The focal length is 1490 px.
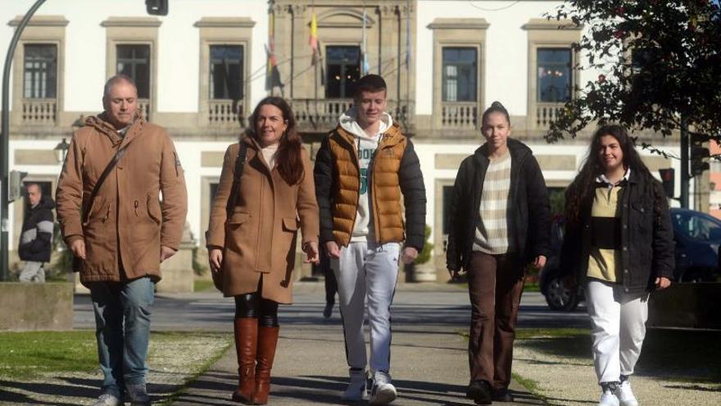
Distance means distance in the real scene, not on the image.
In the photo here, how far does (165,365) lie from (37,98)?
110 ft

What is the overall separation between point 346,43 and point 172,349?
1227 inches

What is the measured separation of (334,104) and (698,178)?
10.5 m

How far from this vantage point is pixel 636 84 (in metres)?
14.3

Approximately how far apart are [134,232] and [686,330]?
7.67m

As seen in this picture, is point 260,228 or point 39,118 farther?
point 39,118

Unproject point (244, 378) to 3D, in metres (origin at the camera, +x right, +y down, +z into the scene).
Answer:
(-0.67, 1.02, 8.66)

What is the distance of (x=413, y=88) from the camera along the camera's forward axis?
43250mm

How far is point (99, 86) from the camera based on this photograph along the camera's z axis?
43562 millimetres

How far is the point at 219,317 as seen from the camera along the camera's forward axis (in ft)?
68.3

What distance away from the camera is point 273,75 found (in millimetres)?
43031

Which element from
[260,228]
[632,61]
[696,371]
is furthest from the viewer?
[632,61]

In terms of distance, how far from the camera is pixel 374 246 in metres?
9.00

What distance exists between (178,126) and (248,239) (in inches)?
1372

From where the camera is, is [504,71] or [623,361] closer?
[623,361]

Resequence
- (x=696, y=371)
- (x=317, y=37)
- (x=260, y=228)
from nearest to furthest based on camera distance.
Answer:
(x=260, y=228) → (x=696, y=371) → (x=317, y=37)

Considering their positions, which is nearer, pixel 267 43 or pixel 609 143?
pixel 609 143

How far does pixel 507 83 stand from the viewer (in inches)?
1702

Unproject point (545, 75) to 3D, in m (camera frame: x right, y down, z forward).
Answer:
(5.33, -3.69, 42.97)

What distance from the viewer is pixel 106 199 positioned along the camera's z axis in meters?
8.25

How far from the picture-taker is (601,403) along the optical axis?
8656mm

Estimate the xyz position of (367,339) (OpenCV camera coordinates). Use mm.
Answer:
(69, 1355, 14836)

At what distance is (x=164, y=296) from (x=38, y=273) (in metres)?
10.1
